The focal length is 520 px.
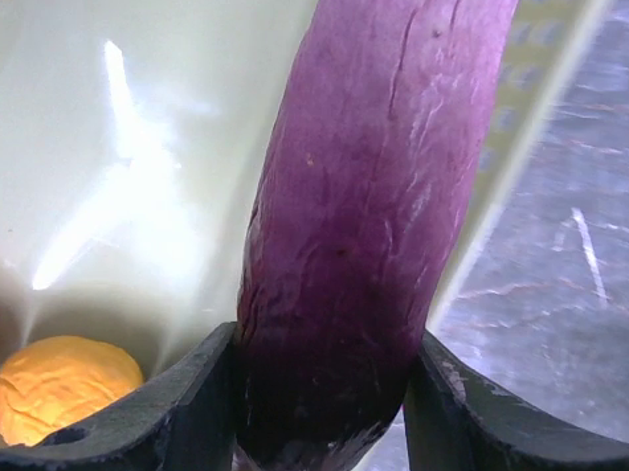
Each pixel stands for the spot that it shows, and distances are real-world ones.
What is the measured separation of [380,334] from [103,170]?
6.24 inches

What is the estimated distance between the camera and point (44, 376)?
7.67 inches

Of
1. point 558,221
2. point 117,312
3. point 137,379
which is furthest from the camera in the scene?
point 558,221

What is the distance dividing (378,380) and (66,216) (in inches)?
6.57

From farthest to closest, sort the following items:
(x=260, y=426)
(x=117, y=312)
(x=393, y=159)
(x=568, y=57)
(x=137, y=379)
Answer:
(x=117, y=312) → (x=137, y=379) → (x=568, y=57) → (x=260, y=426) → (x=393, y=159)

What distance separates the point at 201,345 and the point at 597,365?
28.3 cm

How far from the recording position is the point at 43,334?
0.773 feet

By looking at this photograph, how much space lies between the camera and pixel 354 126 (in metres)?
0.094

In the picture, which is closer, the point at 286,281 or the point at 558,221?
the point at 286,281

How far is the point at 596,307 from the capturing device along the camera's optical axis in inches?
11.68

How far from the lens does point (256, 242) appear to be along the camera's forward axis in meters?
0.110

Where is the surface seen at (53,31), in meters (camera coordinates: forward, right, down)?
(0.201, -0.099, -0.077)

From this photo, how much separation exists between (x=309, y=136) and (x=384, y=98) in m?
0.016

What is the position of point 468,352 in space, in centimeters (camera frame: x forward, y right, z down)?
(28.8, 8.7, 6.7)

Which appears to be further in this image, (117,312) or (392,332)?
(117,312)

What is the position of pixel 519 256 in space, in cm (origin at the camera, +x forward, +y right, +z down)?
(27.5, 11.1, 1.1)

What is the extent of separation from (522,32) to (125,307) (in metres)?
0.198

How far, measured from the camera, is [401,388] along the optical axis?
0.118 metres

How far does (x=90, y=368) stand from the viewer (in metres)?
0.204

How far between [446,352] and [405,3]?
0.071 meters

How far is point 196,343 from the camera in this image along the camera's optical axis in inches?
9.88

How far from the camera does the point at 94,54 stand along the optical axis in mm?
206

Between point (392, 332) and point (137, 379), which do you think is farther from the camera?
point (137, 379)
